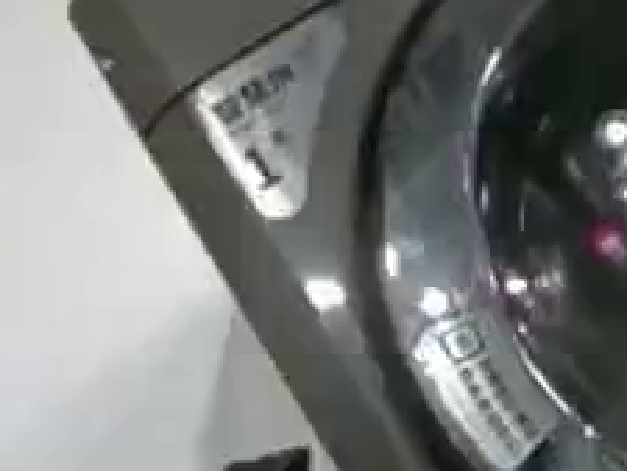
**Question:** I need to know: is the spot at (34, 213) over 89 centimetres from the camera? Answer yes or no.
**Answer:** Yes

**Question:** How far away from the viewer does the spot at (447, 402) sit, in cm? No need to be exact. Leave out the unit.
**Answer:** 60

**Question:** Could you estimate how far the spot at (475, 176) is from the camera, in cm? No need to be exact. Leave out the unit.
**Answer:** 64

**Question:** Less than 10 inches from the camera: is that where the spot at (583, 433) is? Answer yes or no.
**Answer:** No

